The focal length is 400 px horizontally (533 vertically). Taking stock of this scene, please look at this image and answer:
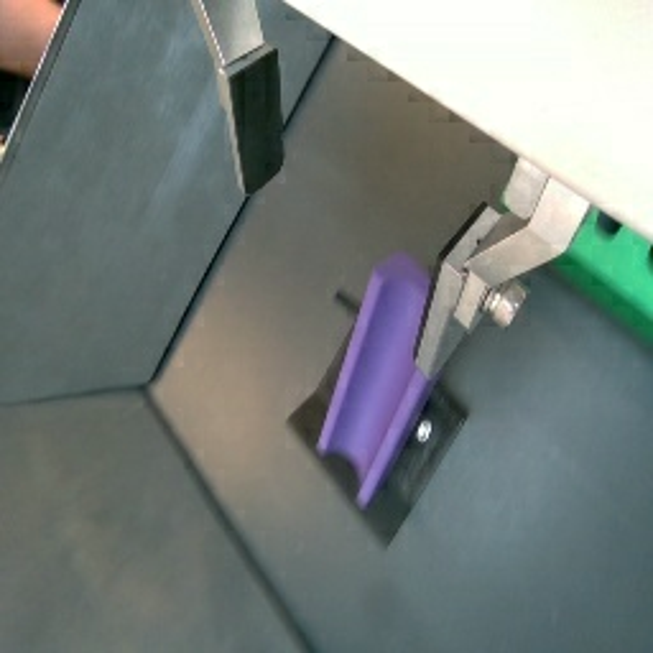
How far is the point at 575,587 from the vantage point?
0.987 ft

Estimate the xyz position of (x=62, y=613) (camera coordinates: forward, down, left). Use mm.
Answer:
(358, 196, 233)

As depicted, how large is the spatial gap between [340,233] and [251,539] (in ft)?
0.833

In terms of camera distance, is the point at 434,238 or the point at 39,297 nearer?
the point at 434,238

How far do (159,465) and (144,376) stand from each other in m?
0.085

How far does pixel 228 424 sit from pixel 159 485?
0.088m

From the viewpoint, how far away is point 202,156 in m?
0.422

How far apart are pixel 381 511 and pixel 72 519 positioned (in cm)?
31.0

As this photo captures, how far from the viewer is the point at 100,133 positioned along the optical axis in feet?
1.310

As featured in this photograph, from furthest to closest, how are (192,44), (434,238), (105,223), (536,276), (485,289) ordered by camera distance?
1. (105,223)
2. (192,44)
3. (434,238)
4. (536,276)
5. (485,289)

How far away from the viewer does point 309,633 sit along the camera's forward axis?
1.241 ft

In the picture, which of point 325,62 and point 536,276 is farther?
point 325,62

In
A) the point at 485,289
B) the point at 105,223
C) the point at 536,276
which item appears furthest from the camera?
the point at 105,223

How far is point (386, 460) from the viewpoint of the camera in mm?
300

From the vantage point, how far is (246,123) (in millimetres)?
145

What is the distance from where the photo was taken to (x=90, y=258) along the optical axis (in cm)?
42.7

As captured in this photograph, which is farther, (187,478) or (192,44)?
(187,478)

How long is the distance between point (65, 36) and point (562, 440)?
516 millimetres

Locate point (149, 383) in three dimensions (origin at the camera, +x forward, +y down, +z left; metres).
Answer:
(0.482, 0.053, 0.207)

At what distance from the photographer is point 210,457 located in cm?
44.0

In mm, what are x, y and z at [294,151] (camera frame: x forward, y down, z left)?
(431, -142, 27)

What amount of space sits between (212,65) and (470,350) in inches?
12.90

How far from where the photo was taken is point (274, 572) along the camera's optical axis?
39.8 centimetres
